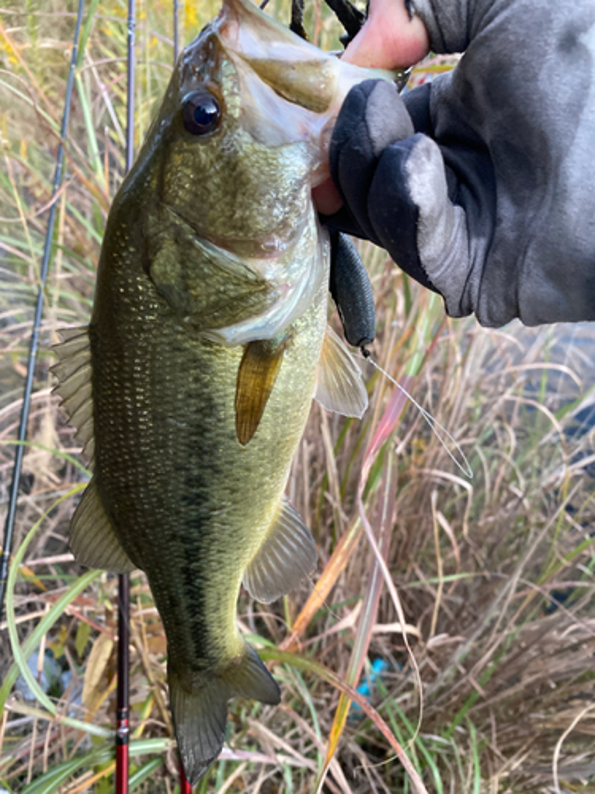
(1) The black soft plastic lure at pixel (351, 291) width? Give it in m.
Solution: 0.013
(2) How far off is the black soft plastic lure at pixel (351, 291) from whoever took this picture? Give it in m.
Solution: 0.249
